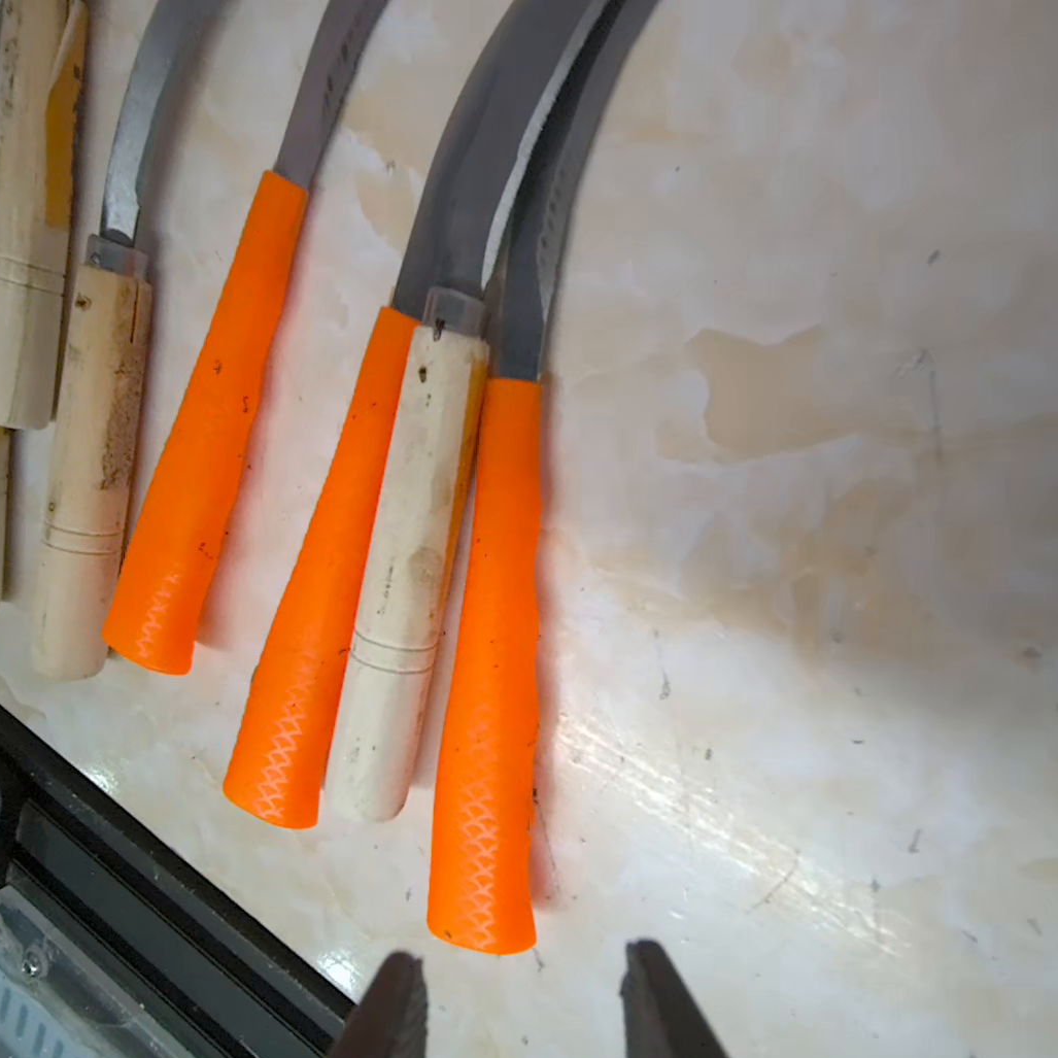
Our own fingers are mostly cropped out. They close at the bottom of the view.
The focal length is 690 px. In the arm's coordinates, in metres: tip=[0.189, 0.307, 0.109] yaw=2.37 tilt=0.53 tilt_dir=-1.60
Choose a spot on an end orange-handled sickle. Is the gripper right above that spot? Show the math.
End orange-handled sickle: at (477, 912)
Where the gripper would land: (666, 772)
Error right in the picture ≈ -0.048 m
Error up in the picture ≈ -0.038 m
Picture right, in the arm's axes = (cos(yaw), sin(yaw)) = (cos(2.37), sin(2.37)) = (-0.717, 0.697)
Picture up, in the arm's axes = (-sin(yaw), cos(yaw)) = (-0.697, -0.717)
Move = error right * picture right + error up * picture up = -0.048 * (-0.717, 0.697) + (-0.038) * (-0.697, -0.717) = (0.061, -0.006) m
Goal = tip + move = (0.189, 0.307) + (0.061, -0.006) = (0.250, 0.301) m
Distance to move = sqrt(0.061^2 + (-0.006)^2) = 0.061 m
Lined up (within 0.02 m)? 0.061 >= 0.02, so no
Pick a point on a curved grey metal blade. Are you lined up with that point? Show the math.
Curved grey metal blade: at (524, 62)
Where the gripper would land: (666, 772)
Error right in the picture ≈ -0.037 m
Error up in the picture ≈ 0.170 m
Picture right, in the arm's axes = (cos(yaw), sin(yaw)) = (cos(2.37), sin(2.37)) = (-0.717, 0.697)
Picture up, in the arm's axes = (-sin(yaw), cos(yaw)) = (-0.697, -0.717)
Move = error right * picture right + error up * picture up = -0.037 * (-0.717, 0.697) + 0.170 * (-0.697, -0.717) = (-0.092, -0.148) m
Goal = tip + move = (0.189, 0.307) + (-0.092, -0.148) = (0.097, 0.159) m
Distance to move = sqrt((-0.092)^2 + (-0.148)^2) = 0.174 m
Lined up (within 0.02 m)? 0.174 >= 0.02, so no
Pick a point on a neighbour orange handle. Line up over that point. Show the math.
Neighbour orange handle: at (195, 482)
Where the gripper would land: (666, 772)
Error right in the picture ≈ -0.143 m
Error up in the picture ≈ 0.073 m
Picture right, in the arm's axes = (cos(yaw), sin(yaw)) = (cos(2.37), sin(2.37)) = (-0.717, 0.697)
Picture up, in the arm's axes = (-sin(yaw), cos(yaw)) = (-0.697, -0.717)
Move = error right * picture right + error up * picture up = -0.143 * (-0.717, 0.697) + 0.073 * (-0.697, -0.717) = (0.052, -0.152) m
Goal = tip + move = (0.189, 0.307) + (0.052, -0.152) = (0.241, 0.155) m
Distance to move = sqrt(0.052^2 + (-0.152)^2) = 0.161 m
Already lined up (within 0.02 m)? 0.161 >= 0.02, so no
